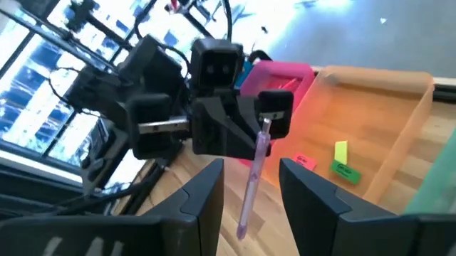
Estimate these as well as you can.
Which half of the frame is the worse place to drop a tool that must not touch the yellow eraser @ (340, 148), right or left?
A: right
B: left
A
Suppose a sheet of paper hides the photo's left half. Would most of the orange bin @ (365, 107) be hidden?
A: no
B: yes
A
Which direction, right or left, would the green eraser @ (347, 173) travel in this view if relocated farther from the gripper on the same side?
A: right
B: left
A
